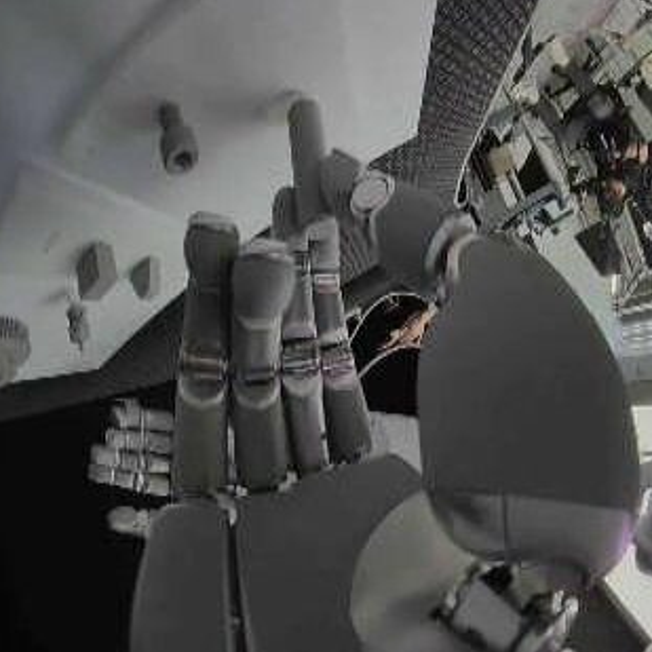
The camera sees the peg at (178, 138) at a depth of 8.3 cm.
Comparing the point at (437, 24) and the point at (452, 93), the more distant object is the point at (452, 93).
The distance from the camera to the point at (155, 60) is 6.7 cm.
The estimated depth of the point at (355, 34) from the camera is 9.6 cm.
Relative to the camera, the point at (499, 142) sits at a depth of 95.9 cm.
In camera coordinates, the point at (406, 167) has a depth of 25.2 cm.
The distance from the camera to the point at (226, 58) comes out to 8.0 cm.
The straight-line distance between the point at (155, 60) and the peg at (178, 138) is 2.3 cm.
